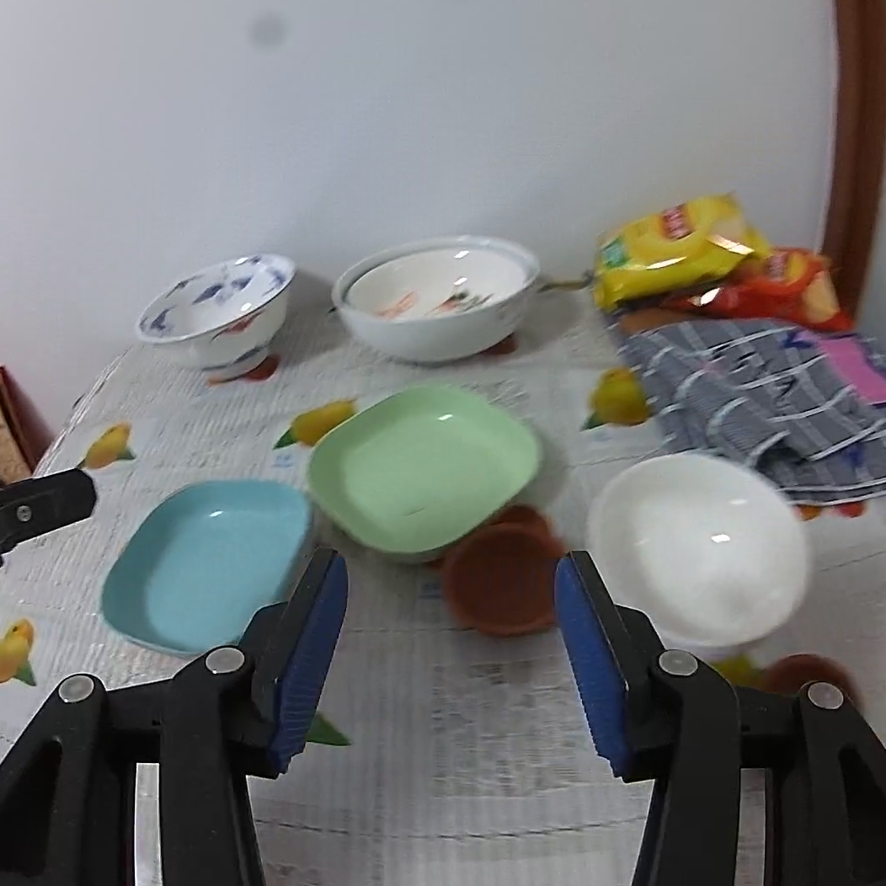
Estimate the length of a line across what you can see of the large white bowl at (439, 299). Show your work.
Physical size: about 18.6 cm
Opposite edges: (346, 323), (538, 275)
Size in pixels = sqrt((538 - 346)^2 + (323 - 275)^2) = 198 px
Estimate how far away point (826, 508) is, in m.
0.302
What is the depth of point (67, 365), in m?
0.647
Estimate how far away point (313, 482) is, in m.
0.351
